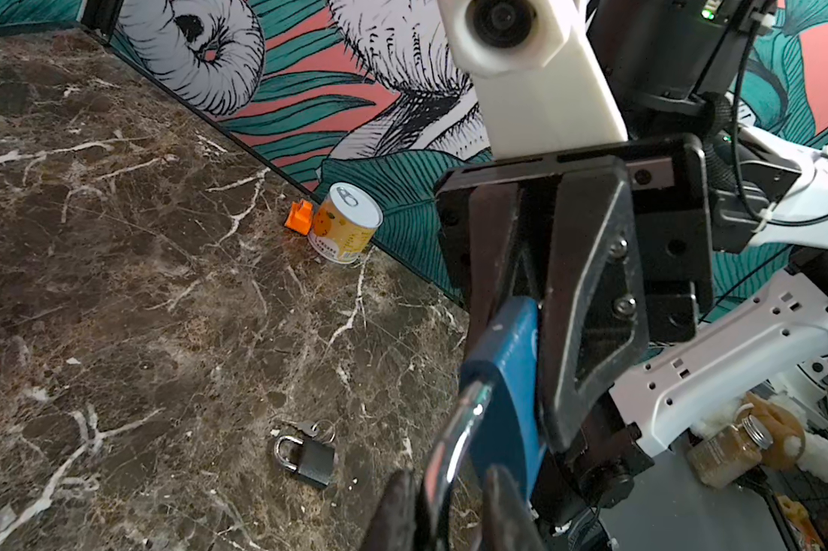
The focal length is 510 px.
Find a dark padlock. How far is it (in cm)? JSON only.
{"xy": [312, 455], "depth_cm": 41.7}
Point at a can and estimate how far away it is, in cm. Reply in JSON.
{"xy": [347, 217], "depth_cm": 60.3}
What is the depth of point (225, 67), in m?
0.742
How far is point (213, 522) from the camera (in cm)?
35.0
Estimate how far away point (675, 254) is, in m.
0.184
